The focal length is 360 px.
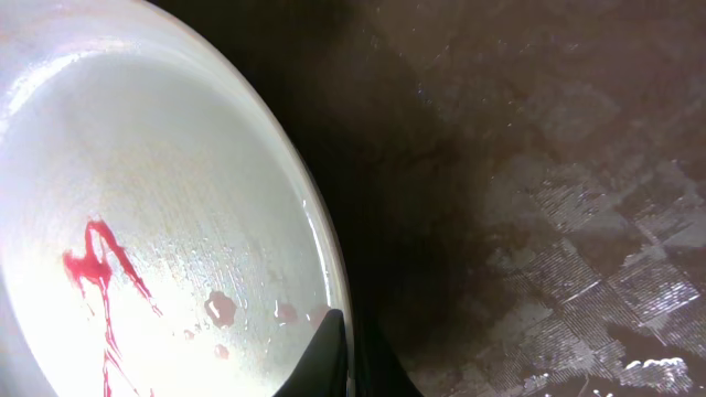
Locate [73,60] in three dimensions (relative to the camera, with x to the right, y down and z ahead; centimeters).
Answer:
(-9.4, -4.7, 12.0)

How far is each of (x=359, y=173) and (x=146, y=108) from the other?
73mm

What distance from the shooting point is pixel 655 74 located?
73 mm

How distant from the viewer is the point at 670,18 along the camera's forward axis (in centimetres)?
7.2

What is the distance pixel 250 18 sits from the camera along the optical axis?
0.334 ft

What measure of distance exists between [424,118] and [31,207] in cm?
15.2

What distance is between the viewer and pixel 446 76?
8.7 centimetres

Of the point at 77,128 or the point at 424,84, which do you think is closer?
the point at 424,84

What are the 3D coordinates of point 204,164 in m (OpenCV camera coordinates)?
(-0.044, -0.010, 0.108)

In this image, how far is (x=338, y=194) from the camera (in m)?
0.099

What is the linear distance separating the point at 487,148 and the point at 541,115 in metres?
0.014

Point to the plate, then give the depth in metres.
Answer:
(199, 199), 0.110 metres

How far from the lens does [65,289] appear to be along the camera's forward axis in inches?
5.41

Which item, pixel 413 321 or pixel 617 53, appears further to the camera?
pixel 413 321

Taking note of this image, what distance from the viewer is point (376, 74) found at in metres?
0.092

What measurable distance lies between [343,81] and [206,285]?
76 millimetres

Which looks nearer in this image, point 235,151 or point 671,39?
point 671,39

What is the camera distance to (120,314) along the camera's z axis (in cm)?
12.9
